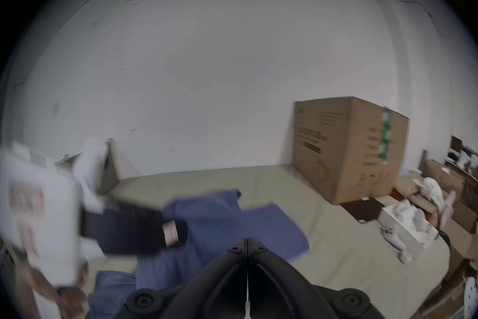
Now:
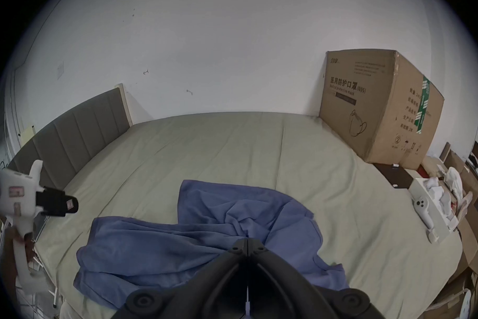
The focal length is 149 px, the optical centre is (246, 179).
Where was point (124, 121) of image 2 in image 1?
[114, 175]
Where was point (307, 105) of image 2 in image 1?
[280, 155]
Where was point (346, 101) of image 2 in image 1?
[313, 150]
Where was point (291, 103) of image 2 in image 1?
[265, 156]
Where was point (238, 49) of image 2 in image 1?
[213, 110]
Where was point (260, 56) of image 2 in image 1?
[233, 115]
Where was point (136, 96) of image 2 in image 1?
[125, 151]
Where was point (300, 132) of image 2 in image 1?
[271, 186]
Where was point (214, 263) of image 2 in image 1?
on the gripper
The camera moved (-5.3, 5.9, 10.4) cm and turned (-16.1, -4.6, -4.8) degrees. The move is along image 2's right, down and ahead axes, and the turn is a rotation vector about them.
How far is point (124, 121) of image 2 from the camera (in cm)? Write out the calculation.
Same point in image 1: (114, 175)
Lens distortion: too large to triangulate
Estimated depth ≈ 86.2 cm
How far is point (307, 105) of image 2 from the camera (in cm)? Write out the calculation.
Same point in image 1: (280, 155)
Lens distortion: too large to triangulate
Estimated depth ≈ 92.1 cm
